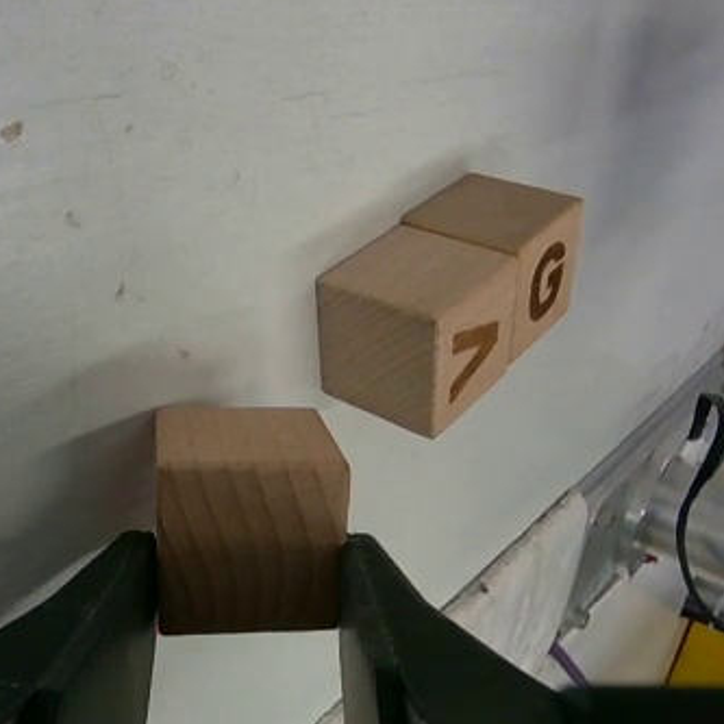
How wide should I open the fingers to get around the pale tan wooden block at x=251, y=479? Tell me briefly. Looks like 3.1 centimetres.
